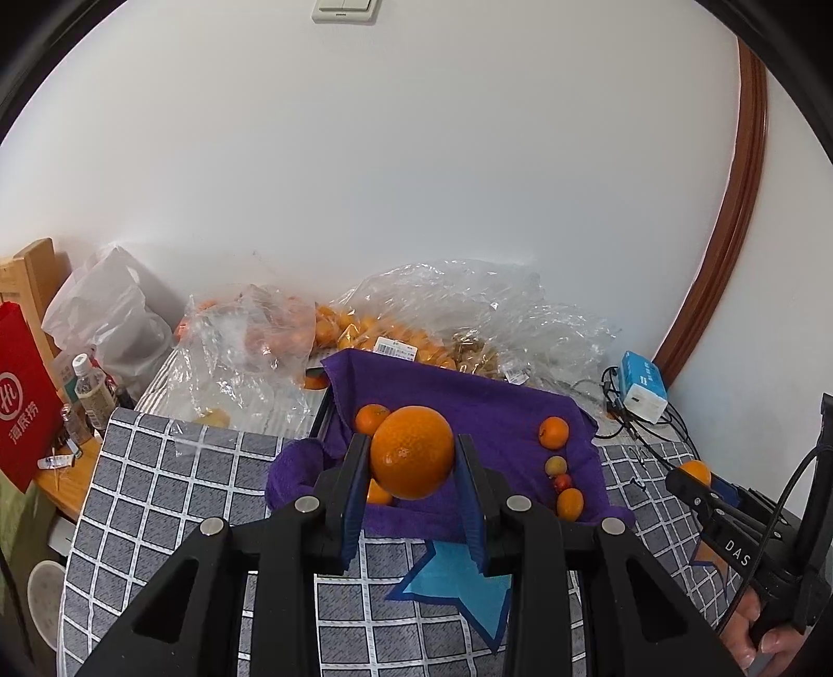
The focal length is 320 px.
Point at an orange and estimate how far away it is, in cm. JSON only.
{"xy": [412, 447], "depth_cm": 10.3}
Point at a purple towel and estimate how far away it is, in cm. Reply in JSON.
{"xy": [501, 414], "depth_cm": 40.8}
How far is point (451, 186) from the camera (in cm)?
40.4
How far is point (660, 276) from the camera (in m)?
0.487
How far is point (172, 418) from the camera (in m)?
0.268
